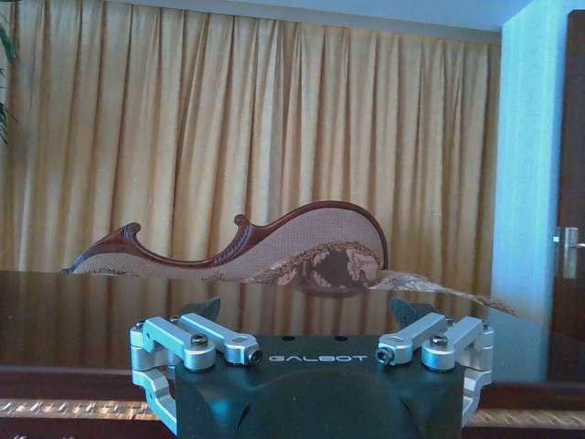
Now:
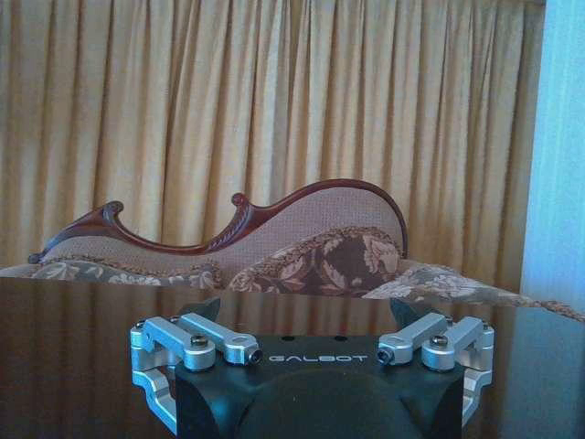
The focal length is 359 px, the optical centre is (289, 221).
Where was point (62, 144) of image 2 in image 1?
[83, 173]
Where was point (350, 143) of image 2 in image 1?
[338, 168]
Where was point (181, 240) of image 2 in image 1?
[189, 257]
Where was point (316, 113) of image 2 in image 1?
[308, 143]
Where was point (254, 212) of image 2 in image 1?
[254, 230]
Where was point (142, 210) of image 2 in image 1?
[153, 230]
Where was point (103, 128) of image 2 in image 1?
[120, 158]
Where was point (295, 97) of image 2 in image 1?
[289, 128]
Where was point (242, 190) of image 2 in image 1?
[243, 212]
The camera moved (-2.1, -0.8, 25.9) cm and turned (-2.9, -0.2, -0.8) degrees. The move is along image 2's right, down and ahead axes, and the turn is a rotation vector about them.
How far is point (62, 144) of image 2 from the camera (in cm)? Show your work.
In image 1: (83, 173)
Lens distortion: small
With the camera's turn undone = (83, 173) rotated by (2.9, 0.2, 0.8) degrees = (84, 152)
Shift in x = 84 - 62 = 22 px
Pixels from centre = 84 - 289 = -205 px
Depth = (focal length * move right - pixels from centre * move ahead) / shift = (359 * (-2.1) - (-205) * 25.9) / 22 = (-753.9 - (-5309.5)) / 22 = 4555.6 / 22 = 207.1 cm
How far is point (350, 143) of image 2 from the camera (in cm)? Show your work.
In image 1: (338, 168)
Lens distortion: small
With the camera's turn undone = (338, 168) rotated by (2.9, 0.2, 0.8) degrees = (341, 150)
Shift in x = 341 - 350 = -9 px, too small to triangulate
Estimated depth ~ 223.2 cm
